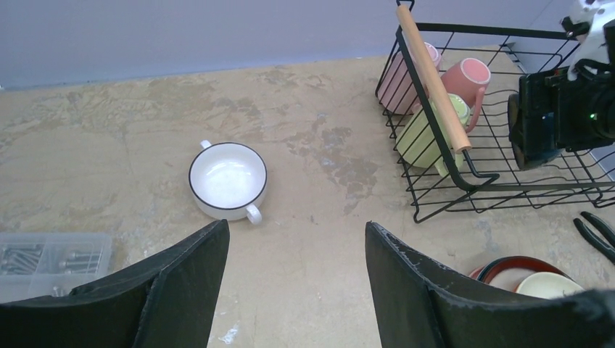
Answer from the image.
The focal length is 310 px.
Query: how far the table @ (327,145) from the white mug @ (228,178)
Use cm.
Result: 18.5 cm
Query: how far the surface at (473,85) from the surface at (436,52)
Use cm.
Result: 8.3 cm
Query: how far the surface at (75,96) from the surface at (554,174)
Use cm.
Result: 89.0 cm
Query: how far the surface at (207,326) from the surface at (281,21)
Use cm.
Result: 56.3 cm
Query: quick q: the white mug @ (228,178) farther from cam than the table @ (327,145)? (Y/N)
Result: N
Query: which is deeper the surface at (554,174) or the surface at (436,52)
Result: the surface at (554,174)
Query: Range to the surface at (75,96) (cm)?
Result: 51.9 cm
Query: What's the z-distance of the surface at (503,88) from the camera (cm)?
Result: 71.1 cm
